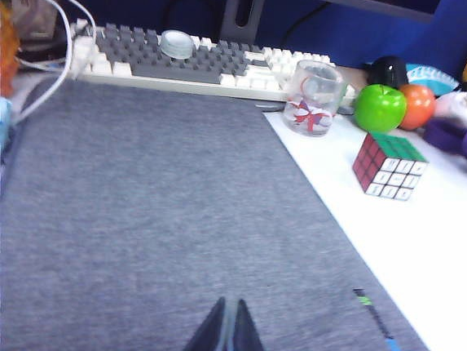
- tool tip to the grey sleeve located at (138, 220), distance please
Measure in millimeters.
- ~207 mm
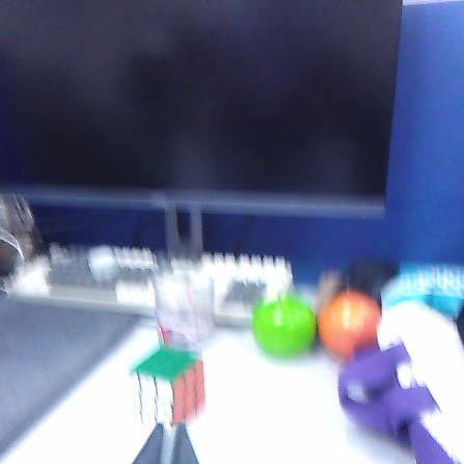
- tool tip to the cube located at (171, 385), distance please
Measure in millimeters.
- ~350 mm
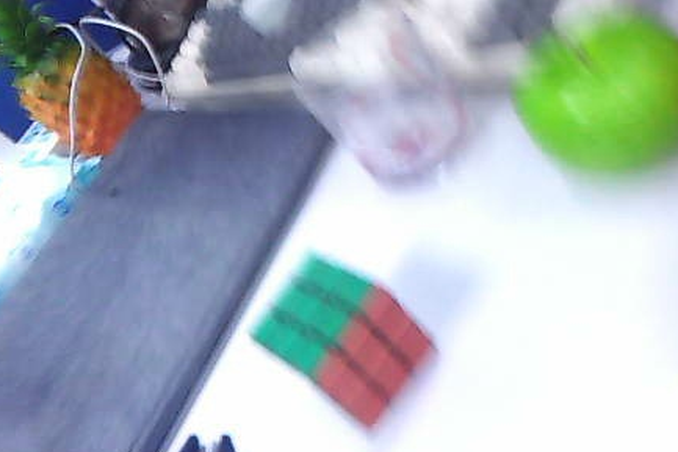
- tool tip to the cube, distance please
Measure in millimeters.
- ~237 mm
